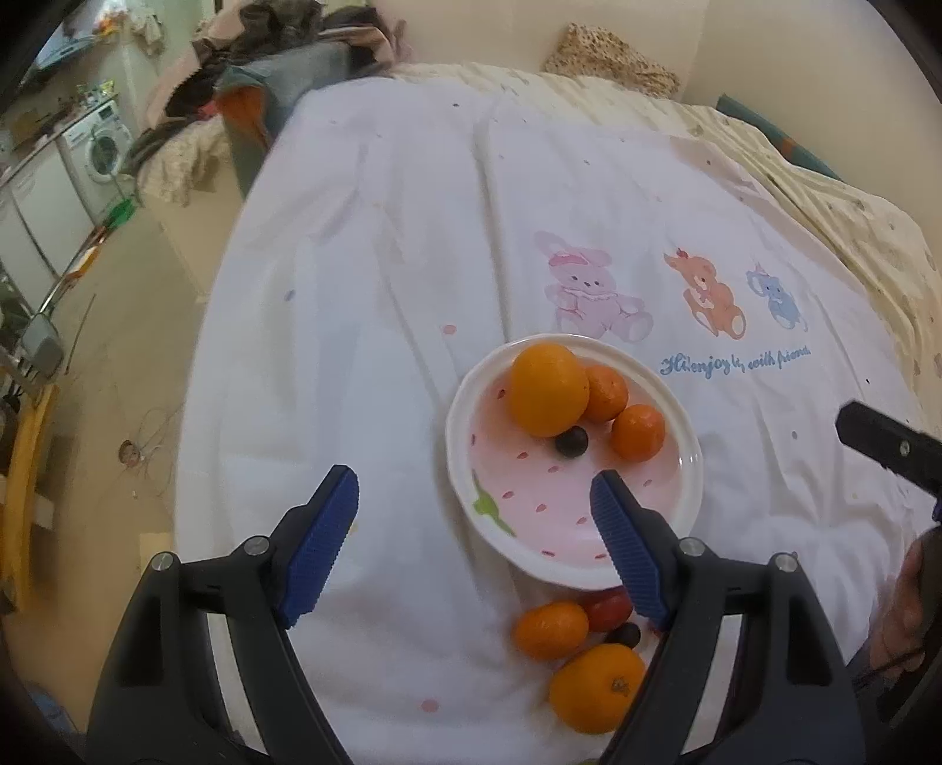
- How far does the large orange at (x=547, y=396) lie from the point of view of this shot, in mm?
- ~227 millimetres
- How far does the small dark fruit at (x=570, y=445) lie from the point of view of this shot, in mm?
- ~252 millimetres
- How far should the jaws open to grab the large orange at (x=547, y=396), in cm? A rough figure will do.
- ~5 centimetres
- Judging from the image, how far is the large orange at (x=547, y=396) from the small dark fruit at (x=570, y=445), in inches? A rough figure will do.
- ~2 inches
